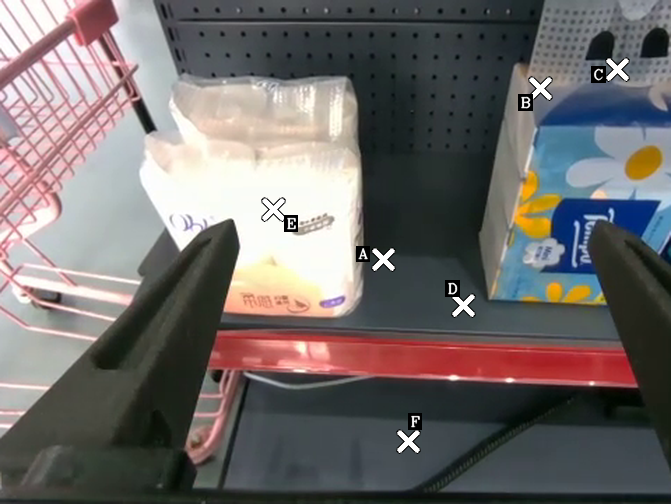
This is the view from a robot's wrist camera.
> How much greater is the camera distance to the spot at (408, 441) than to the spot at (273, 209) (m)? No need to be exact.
0.37
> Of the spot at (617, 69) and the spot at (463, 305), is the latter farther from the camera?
yes
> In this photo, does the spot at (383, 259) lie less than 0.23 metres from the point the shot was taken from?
no
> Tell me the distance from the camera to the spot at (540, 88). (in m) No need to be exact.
0.30
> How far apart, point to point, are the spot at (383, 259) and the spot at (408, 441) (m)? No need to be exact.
0.38
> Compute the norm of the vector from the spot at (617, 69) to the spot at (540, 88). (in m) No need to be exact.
0.05
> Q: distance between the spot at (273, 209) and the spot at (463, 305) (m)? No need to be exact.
0.20
